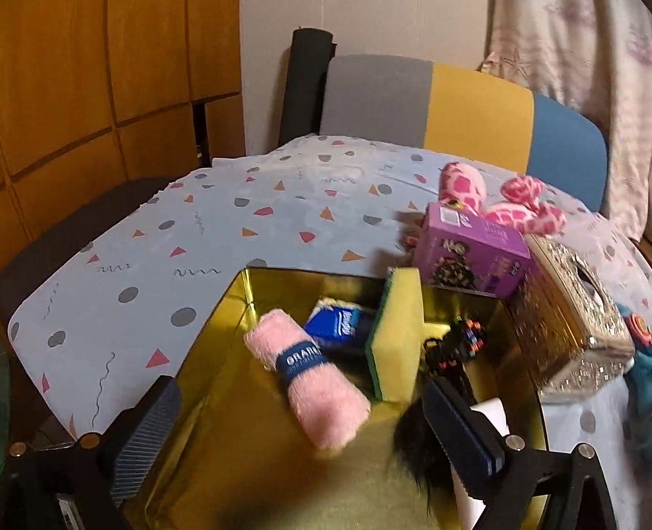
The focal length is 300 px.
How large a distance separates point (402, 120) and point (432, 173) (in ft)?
1.191

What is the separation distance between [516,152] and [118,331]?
3.717 ft

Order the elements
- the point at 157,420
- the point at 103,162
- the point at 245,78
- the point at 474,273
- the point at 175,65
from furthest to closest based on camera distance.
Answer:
the point at 245,78
the point at 175,65
the point at 103,162
the point at 474,273
the point at 157,420

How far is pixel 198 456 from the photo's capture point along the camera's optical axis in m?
0.177

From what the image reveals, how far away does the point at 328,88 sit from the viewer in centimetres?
95.2

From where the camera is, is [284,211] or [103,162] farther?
[103,162]

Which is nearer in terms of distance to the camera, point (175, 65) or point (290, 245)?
point (290, 245)

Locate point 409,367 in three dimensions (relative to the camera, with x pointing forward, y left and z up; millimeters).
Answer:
(201, -63, -73)

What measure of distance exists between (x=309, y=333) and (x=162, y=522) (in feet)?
0.675

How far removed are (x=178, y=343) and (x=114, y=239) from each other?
0.311 meters

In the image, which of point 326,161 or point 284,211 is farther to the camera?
point 326,161

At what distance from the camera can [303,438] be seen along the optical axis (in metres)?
0.201

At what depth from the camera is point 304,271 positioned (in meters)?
0.291

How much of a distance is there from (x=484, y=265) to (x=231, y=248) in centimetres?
32.7

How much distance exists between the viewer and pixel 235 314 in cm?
27.9

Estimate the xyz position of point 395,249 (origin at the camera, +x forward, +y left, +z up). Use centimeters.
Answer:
(41.4, -9.9, 2.2)

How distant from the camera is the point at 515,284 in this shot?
0.272 meters

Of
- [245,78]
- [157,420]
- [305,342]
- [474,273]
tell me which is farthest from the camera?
[245,78]

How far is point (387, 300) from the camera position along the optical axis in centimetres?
23.6

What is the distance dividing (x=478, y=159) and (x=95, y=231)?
1093 mm

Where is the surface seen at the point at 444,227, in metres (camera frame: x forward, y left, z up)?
(0.271, -0.115, 0.038)

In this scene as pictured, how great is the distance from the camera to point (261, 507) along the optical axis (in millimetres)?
152

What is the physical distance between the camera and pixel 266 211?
49.0 centimetres
